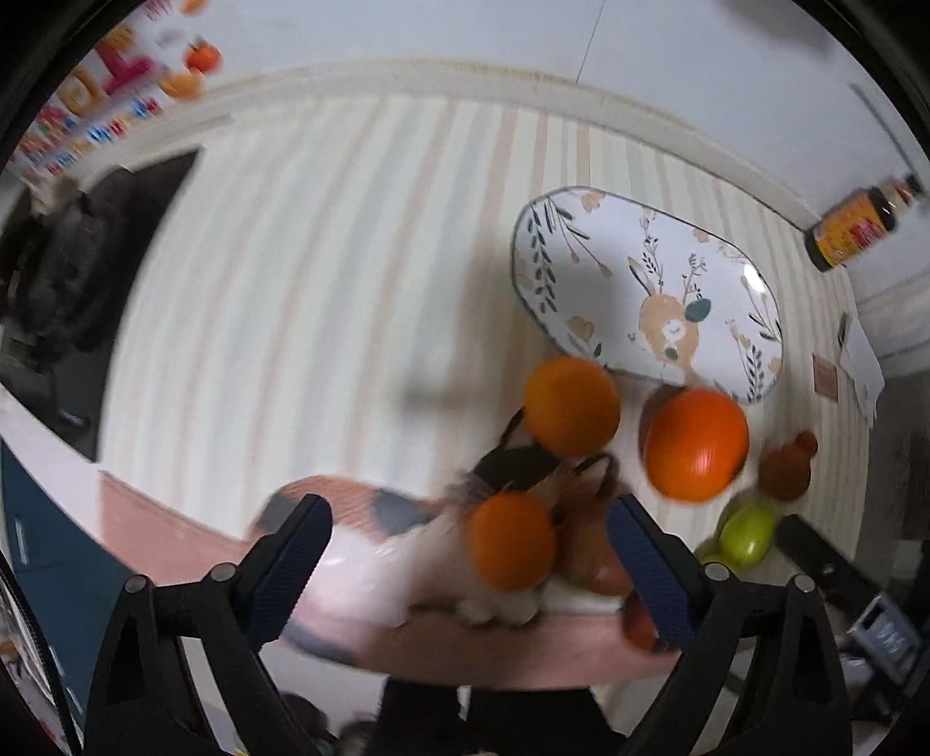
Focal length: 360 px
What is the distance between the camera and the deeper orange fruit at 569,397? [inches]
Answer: Approx. 7.6 inches
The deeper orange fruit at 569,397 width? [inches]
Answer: Approx. 2.3 inches
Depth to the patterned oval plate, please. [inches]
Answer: Approx. 10.1 inches
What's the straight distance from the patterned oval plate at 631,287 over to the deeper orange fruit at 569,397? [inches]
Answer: Approx. 5.2 inches
